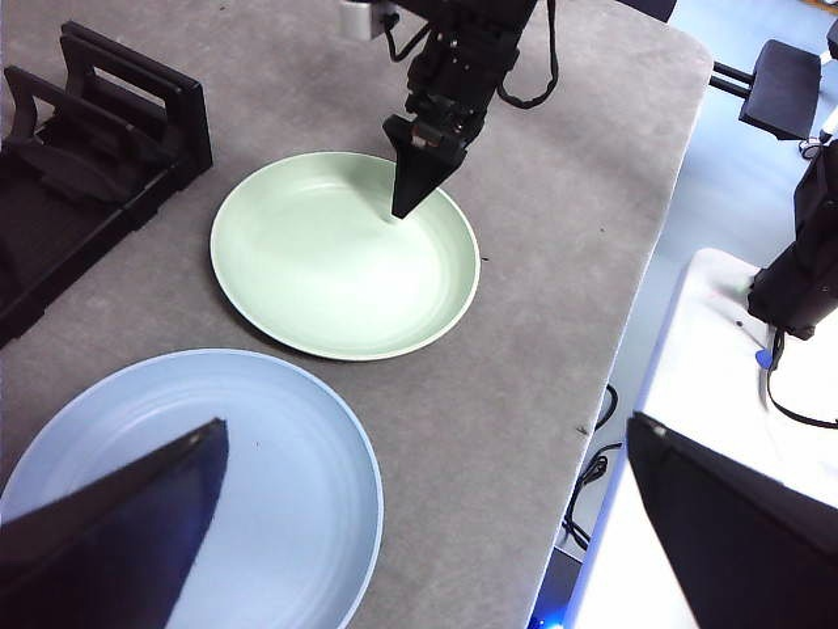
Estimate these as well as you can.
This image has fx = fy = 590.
distance from camera to the blue plate at (263, 486): 96 mm
the green plate at (329, 262) range from camera: 463 mm
width of the green plate at (329, 262) in scene: 200 mm
